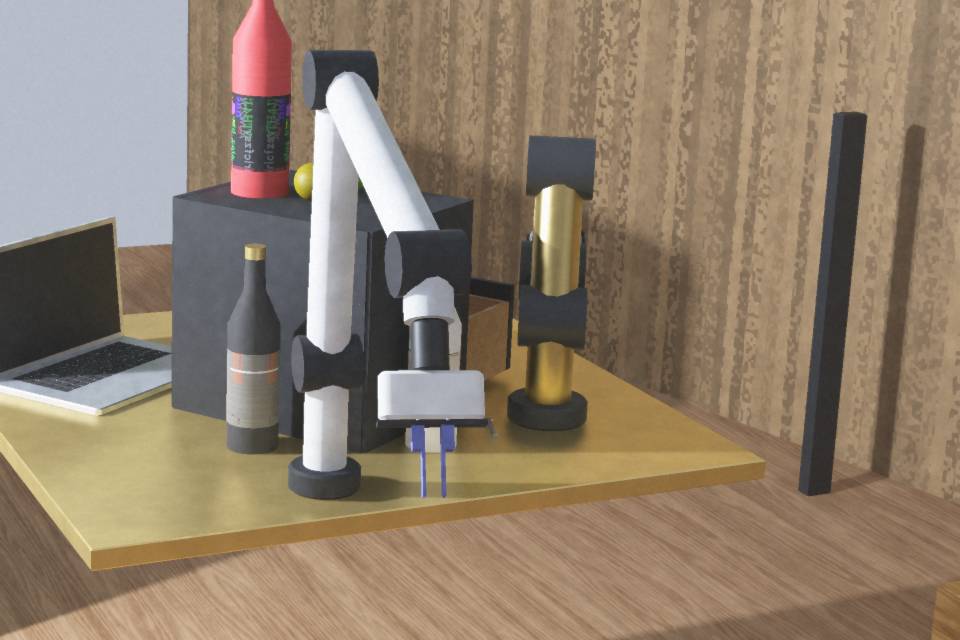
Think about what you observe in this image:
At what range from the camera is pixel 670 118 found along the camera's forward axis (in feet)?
19.677

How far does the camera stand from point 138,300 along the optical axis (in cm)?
694.5

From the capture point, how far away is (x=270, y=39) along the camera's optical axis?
2.980m

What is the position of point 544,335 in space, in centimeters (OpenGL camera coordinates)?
(9.8, -2.4, -305.5)

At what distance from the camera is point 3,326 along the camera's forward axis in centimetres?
316.6

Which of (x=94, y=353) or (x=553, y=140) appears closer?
(x=553, y=140)

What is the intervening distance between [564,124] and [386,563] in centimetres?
204.2

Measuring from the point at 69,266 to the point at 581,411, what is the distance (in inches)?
34.65

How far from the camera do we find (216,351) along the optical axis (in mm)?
3036

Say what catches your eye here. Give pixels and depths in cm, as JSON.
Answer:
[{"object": "laptop", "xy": [73, 324], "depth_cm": 331.2}]

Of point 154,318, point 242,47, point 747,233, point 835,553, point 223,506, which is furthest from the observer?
point 747,233

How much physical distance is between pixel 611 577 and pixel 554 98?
2.086m

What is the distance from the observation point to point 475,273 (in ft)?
22.370

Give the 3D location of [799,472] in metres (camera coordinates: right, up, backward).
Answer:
(0.880, -0.420, -5.545)

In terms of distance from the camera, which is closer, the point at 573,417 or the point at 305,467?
the point at 305,467

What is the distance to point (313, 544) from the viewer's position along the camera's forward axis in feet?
16.009

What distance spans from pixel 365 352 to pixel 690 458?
1.673 ft

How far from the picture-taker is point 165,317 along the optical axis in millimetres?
3593
